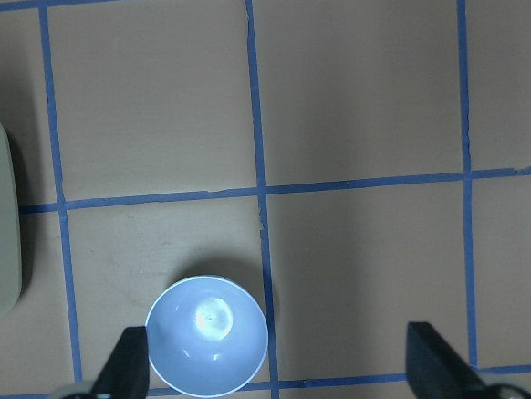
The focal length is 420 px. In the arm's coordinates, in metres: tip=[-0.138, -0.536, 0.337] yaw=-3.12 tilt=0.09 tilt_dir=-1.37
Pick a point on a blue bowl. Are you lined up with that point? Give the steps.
Blue bowl: pixel (205, 323)
Where the gripper would land: (259, 223)
Offset right in the image ~ -0.068 m
Offset up in the image ~ -0.121 m
Image right, in the arm's axes = (cos(yaw), sin(yaw)) = (cos(-3.12), sin(-3.12)) = (-1.000, -0.022)
Image up, in the arm's axes = (-sin(yaw), cos(yaw)) = (0.022, -1.000)
Move = offset right * image right + offset up * image up = -0.068 * (-1.000, -0.022) + (-0.121) * (0.022, -1.000) = (0.065, 0.122) m
Goal = tip + move = (-0.138, -0.536) + (0.065, 0.122) = (-0.073, -0.414) m
Length of the move = sqrt(0.065**2 + 0.122**2) = 0.138 m
Lined up (within 0.02 m)? 0.138 >= 0.02, so no
